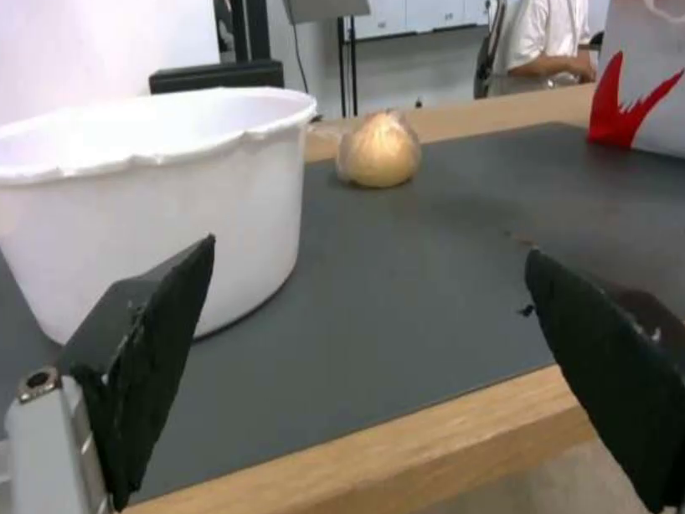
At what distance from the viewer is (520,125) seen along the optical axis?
2.116 feet

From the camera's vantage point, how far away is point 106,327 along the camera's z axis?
0.09 m

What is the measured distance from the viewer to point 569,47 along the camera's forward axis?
2070 mm

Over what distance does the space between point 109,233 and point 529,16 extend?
7.569 feet

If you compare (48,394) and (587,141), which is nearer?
(48,394)

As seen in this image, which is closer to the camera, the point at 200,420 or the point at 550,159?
the point at 200,420

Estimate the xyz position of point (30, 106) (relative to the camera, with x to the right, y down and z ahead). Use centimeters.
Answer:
(-52.5, -19.0, 66.9)

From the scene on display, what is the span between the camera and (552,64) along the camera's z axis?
6.439 feet

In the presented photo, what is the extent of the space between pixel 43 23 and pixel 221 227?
0.65 metres

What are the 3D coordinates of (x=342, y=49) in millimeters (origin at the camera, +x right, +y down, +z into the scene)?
(-3, -1020, 2670)

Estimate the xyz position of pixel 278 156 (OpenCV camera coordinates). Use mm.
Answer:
(-38, -45, 240)

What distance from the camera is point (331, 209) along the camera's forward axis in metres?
0.41

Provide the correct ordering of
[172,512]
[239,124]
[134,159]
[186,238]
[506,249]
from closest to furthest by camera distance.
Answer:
[172,512], [134,159], [186,238], [506,249], [239,124]

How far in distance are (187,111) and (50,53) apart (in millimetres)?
460

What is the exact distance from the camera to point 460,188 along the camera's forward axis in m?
0.43

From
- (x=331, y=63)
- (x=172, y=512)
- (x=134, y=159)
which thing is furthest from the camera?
(x=331, y=63)

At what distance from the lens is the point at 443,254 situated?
31.5 cm

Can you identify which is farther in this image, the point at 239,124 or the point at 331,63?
the point at 331,63

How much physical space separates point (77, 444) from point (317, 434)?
13.0 centimetres

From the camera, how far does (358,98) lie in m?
3.18

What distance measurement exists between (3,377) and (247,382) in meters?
0.15

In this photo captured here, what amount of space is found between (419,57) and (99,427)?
3428 millimetres

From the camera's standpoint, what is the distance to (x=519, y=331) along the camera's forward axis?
0.24m
